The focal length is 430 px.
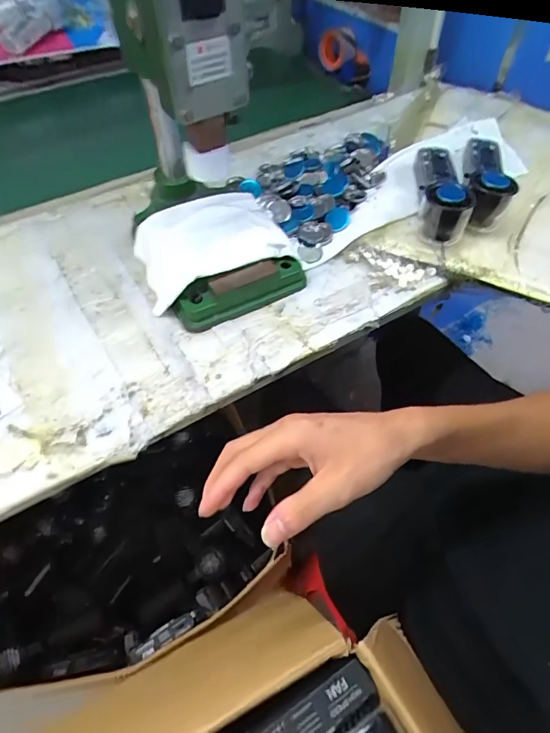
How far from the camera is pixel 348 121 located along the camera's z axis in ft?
2.18

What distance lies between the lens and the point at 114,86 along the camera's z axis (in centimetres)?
71.2

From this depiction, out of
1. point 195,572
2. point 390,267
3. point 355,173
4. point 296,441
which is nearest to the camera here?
point 296,441

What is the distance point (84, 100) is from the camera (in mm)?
689

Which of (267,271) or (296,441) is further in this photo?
(267,271)

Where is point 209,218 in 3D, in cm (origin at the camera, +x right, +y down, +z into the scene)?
(-7.8, -17.6, 51.8)

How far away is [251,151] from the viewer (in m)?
0.66

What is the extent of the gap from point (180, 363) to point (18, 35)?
1078 millimetres

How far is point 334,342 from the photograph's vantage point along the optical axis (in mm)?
486

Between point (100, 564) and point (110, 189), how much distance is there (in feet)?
2.24

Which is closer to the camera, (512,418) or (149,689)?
(512,418)

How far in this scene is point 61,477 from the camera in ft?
1.32

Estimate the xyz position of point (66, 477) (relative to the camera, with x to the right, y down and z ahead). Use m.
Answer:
(-0.195, 0.104, 0.404)

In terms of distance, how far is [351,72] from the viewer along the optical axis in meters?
0.81

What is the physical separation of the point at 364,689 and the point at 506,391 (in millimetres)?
468

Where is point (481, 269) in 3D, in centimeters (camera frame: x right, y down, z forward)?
(23.9, -11.2, 50.1)

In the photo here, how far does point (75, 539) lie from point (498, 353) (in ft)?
4.11

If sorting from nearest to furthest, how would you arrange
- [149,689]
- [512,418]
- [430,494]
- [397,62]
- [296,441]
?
1. [296,441]
2. [512,418]
3. [149,689]
4. [430,494]
5. [397,62]

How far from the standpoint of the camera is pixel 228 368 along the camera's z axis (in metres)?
0.46

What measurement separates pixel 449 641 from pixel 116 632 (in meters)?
0.61

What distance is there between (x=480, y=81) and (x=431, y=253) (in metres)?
0.37

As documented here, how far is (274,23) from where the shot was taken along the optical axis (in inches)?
24.17

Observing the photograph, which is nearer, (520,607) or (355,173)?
(520,607)
